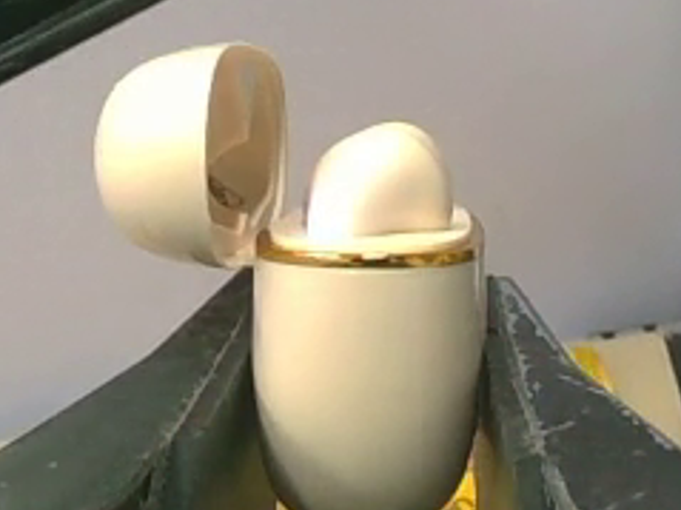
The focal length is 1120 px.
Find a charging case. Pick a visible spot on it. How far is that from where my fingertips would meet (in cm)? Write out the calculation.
Where the fingertips would meet: pixel (378, 307), depth ≈ 14.8 cm
Charging case: pixel (368, 326), depth ≈ 10.2 cm
Ahead = object depth - fingertip depth = 10.2 - 14.8 = -4.6 cm
Right of the fingertips ≈ 0.2 cm
Down from the fingertips ≈ -0.6 cm
Total distance = sqrt(ahead^2 + right^2 + down^2) = sqrt((-4.6)^2 + 0.2^2 + (-0.6)^2) = 4.6 cm
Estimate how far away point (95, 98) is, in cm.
76.2
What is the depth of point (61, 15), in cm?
15.0
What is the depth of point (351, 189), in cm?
10.8
